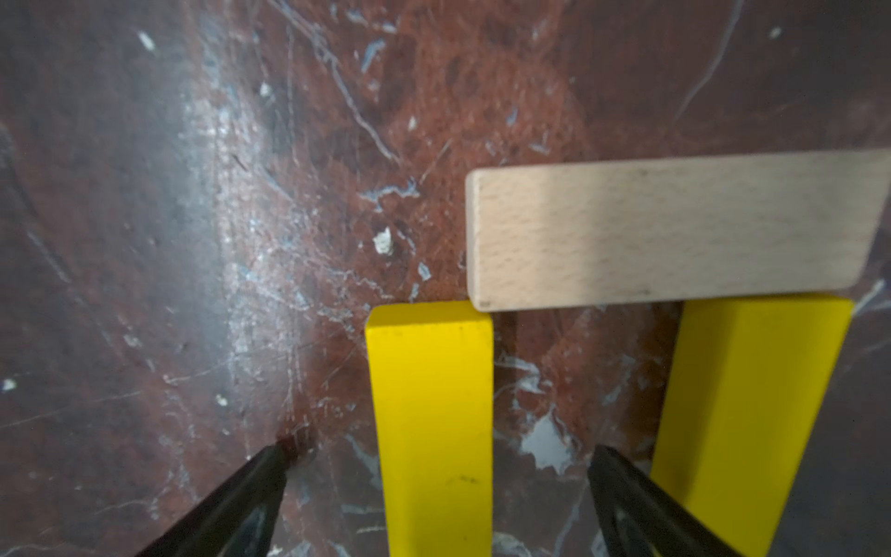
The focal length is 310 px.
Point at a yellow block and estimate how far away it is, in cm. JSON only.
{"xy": [428, 341], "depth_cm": 7.3}
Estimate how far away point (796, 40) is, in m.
0.07
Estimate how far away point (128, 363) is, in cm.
8.8
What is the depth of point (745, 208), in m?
0.07
